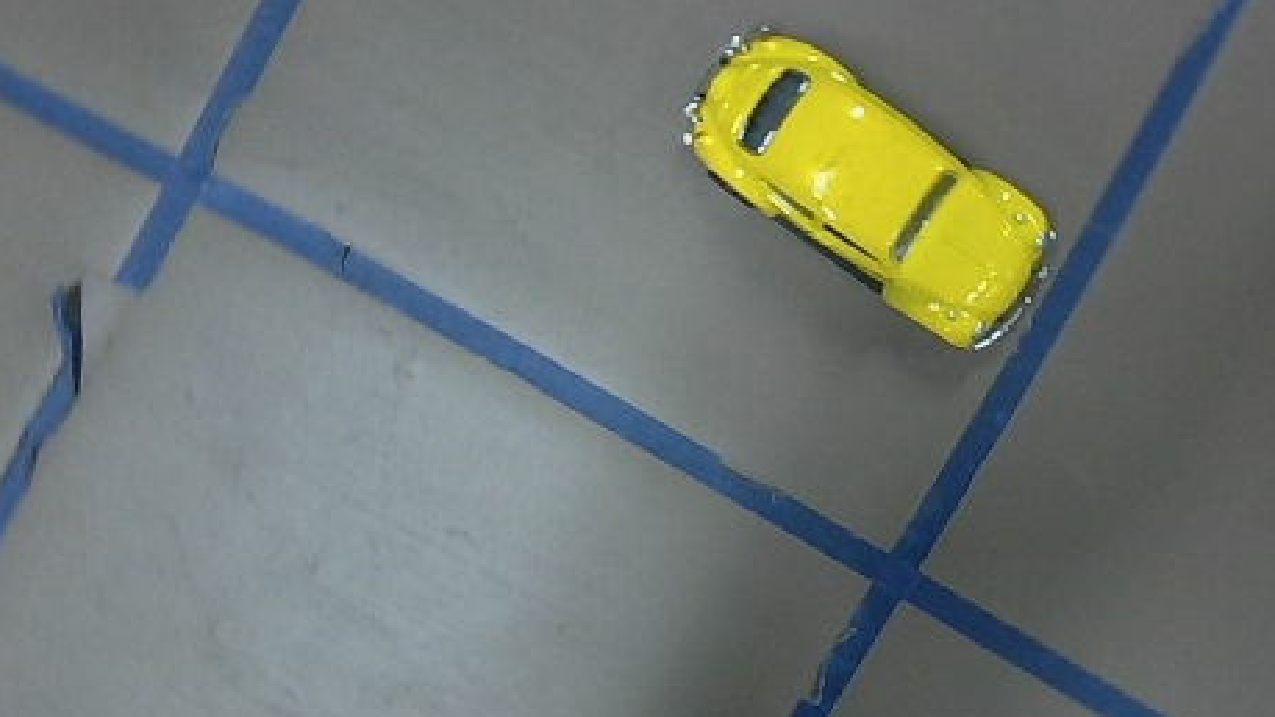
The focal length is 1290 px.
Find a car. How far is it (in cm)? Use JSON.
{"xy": [787, 132], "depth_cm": 35.1}
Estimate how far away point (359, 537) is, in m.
0.390
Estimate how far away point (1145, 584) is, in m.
0.398
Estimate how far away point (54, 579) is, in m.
0.388
